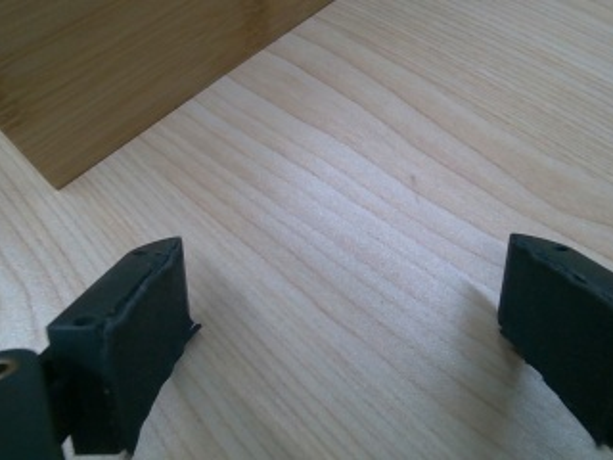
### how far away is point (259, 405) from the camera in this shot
Approx. 9.2 centimeters.

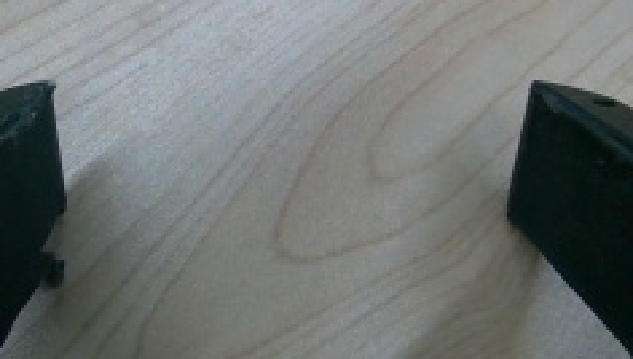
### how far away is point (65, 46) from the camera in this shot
Approx. 10.7 centimeters.

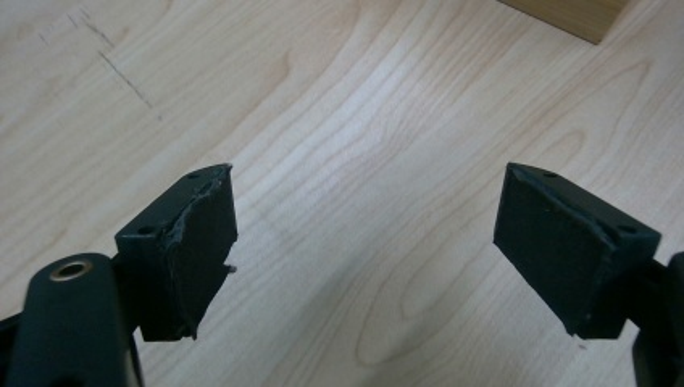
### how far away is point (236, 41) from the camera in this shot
Approx. 19.1 centimeters.

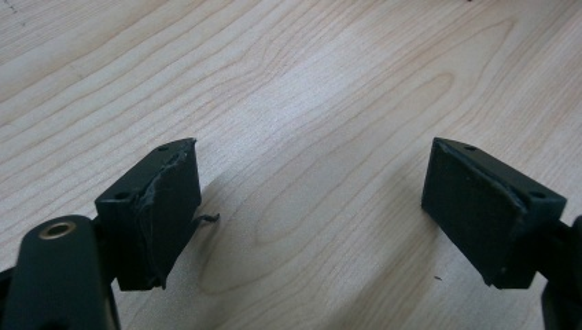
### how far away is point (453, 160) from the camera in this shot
Approx. 7.6 centimeters.

